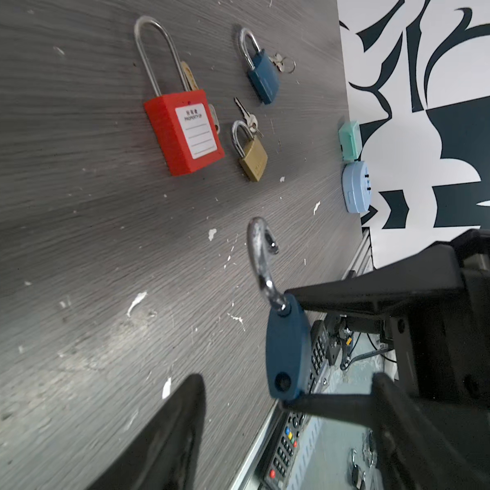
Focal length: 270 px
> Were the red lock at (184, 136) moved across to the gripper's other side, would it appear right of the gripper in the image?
yes
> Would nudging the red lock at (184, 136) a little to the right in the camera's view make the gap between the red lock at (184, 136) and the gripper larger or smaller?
smaller
